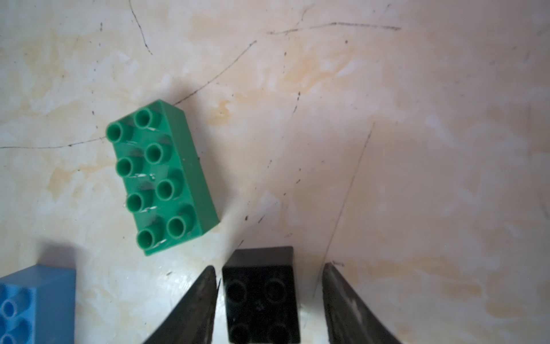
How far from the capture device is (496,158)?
0.288ft

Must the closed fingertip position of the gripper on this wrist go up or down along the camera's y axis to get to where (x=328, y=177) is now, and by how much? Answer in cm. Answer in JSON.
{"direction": "up", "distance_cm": 4.6}

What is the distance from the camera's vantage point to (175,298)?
11.0 centimetres

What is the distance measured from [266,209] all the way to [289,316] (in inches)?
1.73

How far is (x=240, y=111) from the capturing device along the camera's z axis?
0.106m

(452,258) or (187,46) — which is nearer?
(452,258)

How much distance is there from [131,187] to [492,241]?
0.169 m

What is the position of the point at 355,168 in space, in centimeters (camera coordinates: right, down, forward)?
(4.4, 0.1, 9.7)

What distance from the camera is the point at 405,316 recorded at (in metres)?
0.092

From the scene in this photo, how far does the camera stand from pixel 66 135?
0.401 ft

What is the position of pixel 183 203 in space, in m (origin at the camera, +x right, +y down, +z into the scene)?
(-0.039, 0.016, 0.089)

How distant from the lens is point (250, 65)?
0.105 metres

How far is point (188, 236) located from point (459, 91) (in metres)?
0.141

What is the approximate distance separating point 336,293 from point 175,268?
8.7cm

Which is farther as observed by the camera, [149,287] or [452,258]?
[149,287]

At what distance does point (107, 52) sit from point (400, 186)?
18.2 cm

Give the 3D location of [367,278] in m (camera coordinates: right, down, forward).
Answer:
(0.048, 0.051, 0.095)

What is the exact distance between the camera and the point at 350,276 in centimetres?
9.6

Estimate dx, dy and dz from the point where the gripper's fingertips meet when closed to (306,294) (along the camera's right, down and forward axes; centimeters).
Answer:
(1.9, 1.1, 0.4)

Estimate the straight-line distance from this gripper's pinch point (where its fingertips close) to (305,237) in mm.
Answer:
25

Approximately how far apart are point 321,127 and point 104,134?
5.08 inches

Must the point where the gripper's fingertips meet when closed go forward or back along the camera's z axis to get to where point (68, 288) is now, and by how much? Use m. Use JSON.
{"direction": "forward", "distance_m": 0.021}

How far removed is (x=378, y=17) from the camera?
0.315 feet

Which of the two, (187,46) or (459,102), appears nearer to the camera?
(459,102)

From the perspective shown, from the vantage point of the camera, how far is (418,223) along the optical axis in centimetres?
9.2
